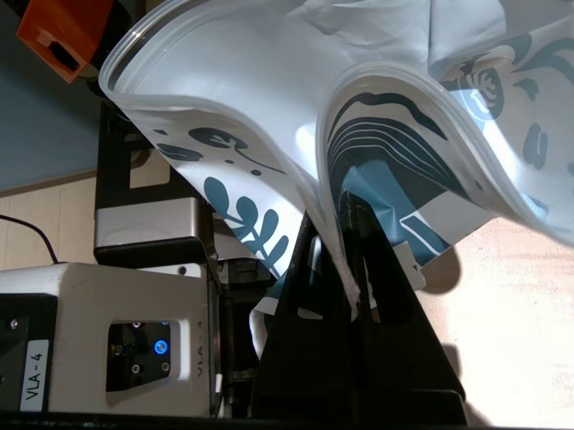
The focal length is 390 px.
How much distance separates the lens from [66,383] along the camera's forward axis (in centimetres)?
24.4

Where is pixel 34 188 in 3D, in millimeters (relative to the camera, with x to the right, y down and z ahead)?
(-882, -93, 1380)

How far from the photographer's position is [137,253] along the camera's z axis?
0.504 m

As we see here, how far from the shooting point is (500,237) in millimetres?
246

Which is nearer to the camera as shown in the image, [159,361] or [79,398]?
[79,398]

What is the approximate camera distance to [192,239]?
48.7 centimetres

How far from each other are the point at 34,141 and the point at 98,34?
2.860 feet

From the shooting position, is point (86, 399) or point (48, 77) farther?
point (48, 77)

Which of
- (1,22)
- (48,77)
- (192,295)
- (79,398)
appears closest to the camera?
(79,398)

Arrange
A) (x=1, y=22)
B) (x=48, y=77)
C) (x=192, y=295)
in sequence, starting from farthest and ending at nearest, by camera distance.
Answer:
(x=48, y=77) > (x=1, y=22) > (x=192, y=295)

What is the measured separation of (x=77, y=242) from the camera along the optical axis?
127.8 centimetres

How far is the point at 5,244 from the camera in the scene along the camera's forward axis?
1.359 metres

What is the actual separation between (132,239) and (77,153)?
2.787 feet

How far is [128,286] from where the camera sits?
1.060ft

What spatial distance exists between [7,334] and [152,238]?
26.8 cm

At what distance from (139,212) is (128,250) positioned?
0.050 metres

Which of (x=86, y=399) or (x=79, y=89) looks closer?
(x=86, y=399)

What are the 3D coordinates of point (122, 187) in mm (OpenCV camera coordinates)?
(-224, -38, 533)

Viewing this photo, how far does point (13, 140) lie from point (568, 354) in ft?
4.191

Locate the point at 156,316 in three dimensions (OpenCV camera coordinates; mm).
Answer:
(-122, 96, 366)

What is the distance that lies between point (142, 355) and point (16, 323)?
10.61 inches

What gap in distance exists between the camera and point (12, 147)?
3.630 feet

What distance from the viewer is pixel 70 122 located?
3.380ft
